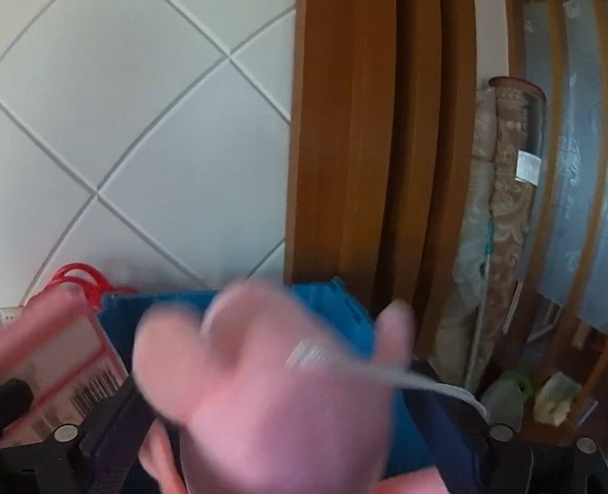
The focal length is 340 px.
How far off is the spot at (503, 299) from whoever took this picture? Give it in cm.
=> Depth: 97.0 cm.
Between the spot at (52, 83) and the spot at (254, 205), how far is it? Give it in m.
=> About 0.560 m apart.
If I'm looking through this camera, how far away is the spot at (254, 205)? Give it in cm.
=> Looks like 78.2 cm.
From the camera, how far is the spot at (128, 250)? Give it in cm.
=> Roughly 69.5 cm.
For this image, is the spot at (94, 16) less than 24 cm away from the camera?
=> No.
